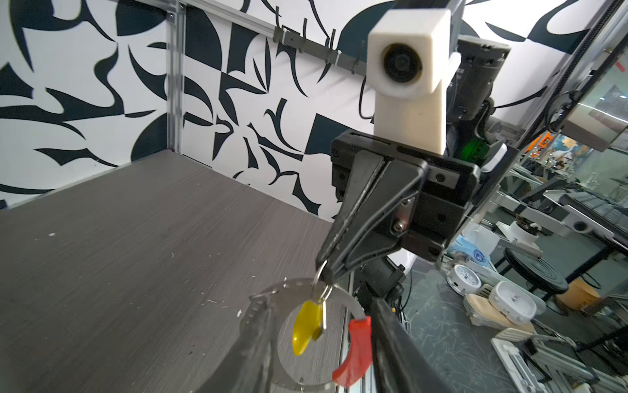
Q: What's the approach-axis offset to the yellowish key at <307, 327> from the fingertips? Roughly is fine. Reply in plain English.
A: It's 1 cm.
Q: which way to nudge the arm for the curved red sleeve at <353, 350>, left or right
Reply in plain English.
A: From what I can see, right.
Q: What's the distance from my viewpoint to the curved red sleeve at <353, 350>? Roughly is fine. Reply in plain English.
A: Around 10 cm.
